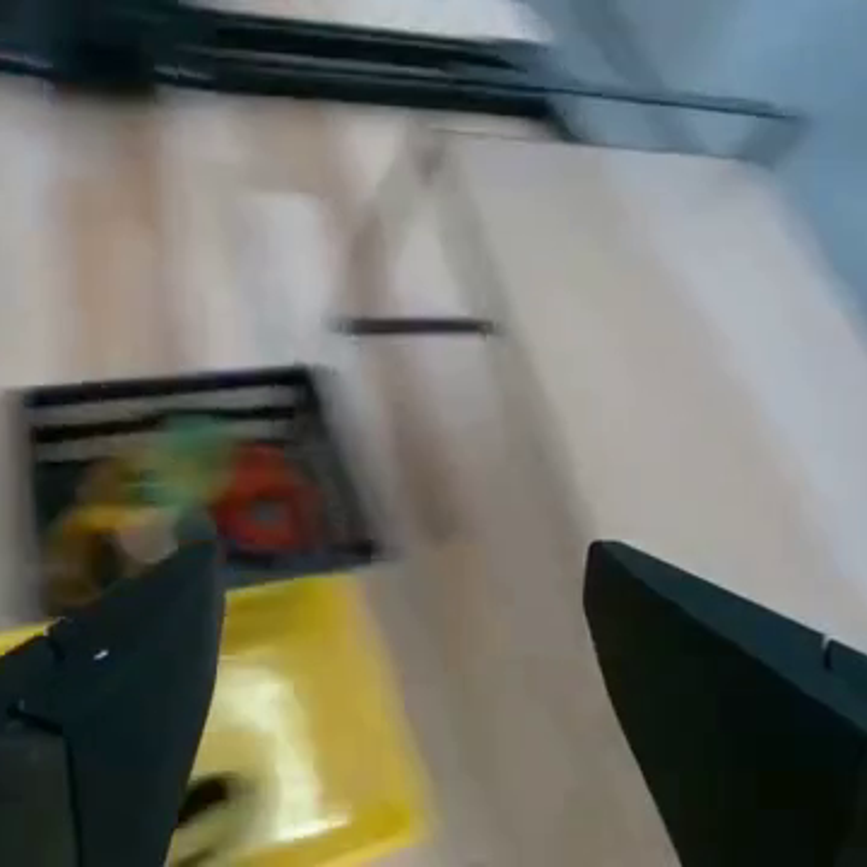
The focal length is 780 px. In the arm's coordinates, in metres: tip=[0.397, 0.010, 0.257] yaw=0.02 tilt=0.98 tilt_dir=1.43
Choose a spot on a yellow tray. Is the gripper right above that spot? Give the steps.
Yellow tray: at (309, 723)
Going straight down, the gripper lands at: (209, 834)
Gap right in the picture ≈ 0.041 m
Gap up in the picture ≈ 0.047 m
Picture right, in the arm's axes = (cos(yaw), sin(yaw)) = (cos(0.02), sin(0.02)) = (1.000, 0.020)
Picture up, in the arm's axes = (-sin(yaw), cos(yaw)) = (-0.020, 1.000)
Move = gap right · picture right + gap up · picture up = 0.041 · (1.000, 0.020) + 0.047 · (-0.020, 1.000) = (0.040, 0.048) m
New position = tip + move = (0.397, 0.010) + (0.040, 0.048) = (0.437, 0.058) m
Distance to move = √(0.040² + 0.048²) = 0.062 m
Lined up (within 0.02 m)? 0.062 ≥ 0.02, so no
